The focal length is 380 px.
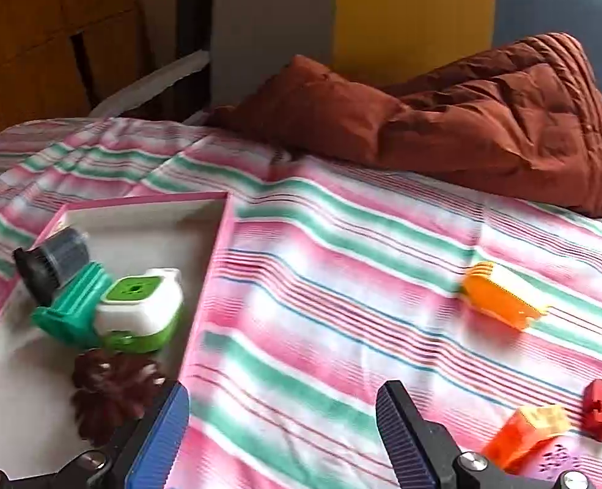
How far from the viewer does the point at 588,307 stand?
0.257 meters

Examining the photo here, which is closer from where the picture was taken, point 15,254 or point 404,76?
point 15,254

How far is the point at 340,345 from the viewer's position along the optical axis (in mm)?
238

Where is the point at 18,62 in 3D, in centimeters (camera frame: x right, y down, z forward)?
(-81.2, -57.0, 77.8)

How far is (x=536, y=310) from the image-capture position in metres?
0.227

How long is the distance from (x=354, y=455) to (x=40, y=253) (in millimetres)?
266

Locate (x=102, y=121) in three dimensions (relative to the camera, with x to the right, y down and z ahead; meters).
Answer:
(-0.334, -0.221, 0.558)

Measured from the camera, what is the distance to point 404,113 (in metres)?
0.388

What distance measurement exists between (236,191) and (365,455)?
275 mm

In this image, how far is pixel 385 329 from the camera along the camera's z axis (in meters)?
0.248

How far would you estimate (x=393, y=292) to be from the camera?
0.892 feet

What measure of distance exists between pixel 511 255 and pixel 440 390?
161mm

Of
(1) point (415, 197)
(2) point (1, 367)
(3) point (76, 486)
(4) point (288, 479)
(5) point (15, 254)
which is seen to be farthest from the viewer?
(1) point (415, 197)

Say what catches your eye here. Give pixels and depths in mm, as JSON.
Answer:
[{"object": "green spool", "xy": [73, 308], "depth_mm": 216}, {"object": "black cylinder", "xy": [51, 260], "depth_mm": 245}, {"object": "pink-rimmed white box", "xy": [8, 409], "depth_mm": 189}, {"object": "orange block", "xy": [527, 434], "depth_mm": 154}, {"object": "brown quilt", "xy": [461, 116], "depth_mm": 357}]

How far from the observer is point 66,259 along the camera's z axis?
258 millimetres

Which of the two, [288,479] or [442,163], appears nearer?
[288,479]

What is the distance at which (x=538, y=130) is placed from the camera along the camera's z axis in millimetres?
367

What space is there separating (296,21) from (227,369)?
881mm
